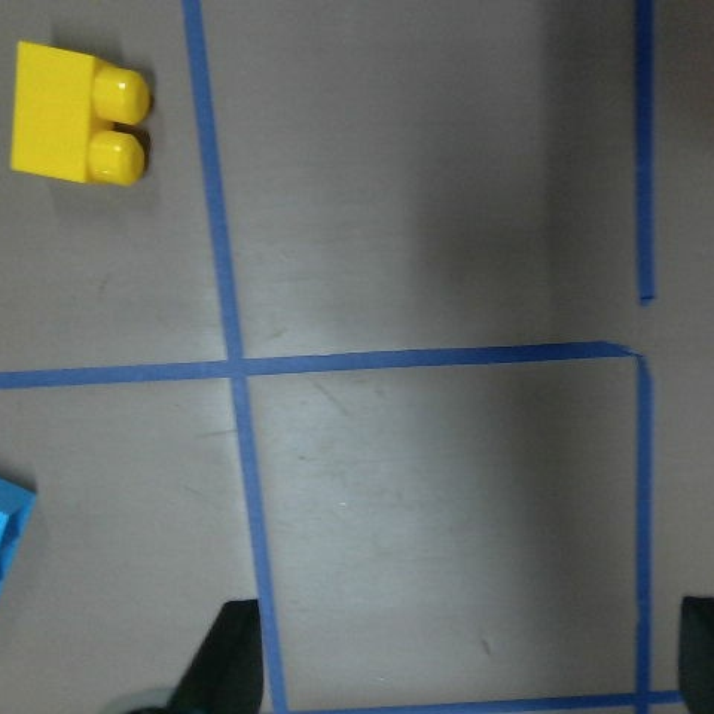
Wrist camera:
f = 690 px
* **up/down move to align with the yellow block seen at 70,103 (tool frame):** up by 17 cm
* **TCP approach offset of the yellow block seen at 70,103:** 21 cm
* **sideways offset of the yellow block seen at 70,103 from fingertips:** left by 19 cm
